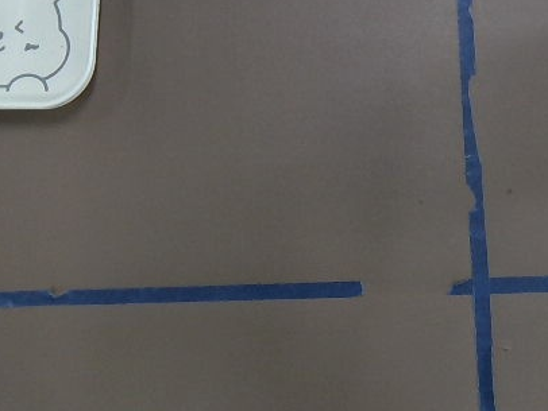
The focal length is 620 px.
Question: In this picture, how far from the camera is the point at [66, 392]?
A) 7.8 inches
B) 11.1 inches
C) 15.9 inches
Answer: C)

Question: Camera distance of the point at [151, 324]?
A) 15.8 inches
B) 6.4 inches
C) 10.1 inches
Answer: A)

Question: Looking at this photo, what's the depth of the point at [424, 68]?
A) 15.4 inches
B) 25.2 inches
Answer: A)

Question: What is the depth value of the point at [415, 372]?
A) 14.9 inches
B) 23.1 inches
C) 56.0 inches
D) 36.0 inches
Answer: A)

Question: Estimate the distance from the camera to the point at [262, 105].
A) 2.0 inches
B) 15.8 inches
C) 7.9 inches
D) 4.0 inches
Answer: B)

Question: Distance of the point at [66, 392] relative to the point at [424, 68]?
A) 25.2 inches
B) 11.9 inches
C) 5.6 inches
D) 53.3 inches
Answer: B)

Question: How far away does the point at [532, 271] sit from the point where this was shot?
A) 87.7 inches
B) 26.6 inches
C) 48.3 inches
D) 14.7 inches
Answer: D)

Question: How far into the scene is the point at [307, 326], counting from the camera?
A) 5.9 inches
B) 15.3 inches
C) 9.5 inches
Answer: B)

